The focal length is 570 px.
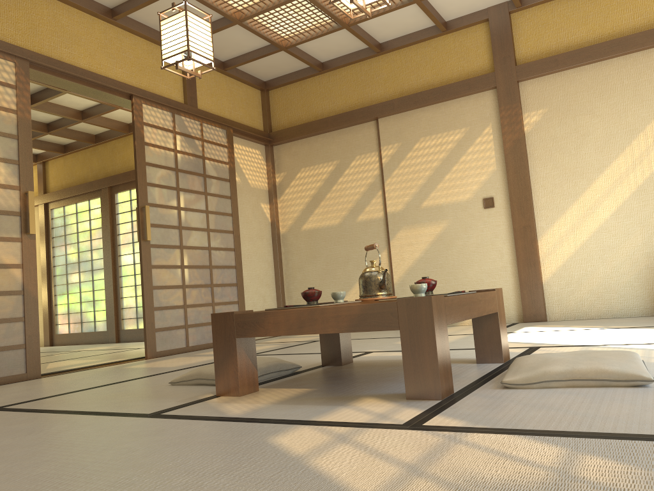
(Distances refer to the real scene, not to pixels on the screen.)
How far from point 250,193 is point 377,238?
1.51m

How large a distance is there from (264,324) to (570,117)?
156 inches

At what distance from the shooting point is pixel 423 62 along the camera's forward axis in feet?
19.0

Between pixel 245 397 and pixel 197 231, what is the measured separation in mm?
3315

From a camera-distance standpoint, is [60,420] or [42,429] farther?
[60,420]

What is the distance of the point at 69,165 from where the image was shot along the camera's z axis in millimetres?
8682

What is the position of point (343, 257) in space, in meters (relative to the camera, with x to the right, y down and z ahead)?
(0.18, 0.14, 6.22)

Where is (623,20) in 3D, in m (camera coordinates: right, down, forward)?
(2.55, -1.93, 4.88)

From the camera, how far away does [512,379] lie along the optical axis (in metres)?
2.00

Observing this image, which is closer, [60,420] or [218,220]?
[60,420]

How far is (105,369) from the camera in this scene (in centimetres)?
404

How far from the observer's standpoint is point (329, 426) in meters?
1.66

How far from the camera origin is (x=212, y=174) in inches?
224

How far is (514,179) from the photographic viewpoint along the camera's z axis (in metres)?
5.22

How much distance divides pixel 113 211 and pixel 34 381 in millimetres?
4797

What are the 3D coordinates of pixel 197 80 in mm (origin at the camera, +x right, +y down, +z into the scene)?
(-1327, -1693, 5810)

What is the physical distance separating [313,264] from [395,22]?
269 centimetres

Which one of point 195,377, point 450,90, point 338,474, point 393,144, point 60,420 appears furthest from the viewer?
point 393,144

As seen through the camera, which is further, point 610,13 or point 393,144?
point 393,144

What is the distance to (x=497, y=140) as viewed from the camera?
5.39 meters

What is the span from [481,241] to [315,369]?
9.70 feet

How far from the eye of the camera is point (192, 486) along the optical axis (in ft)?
3.97

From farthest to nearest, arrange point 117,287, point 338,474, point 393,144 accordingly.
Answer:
point 117,287 > point 393,144 > point 338,474
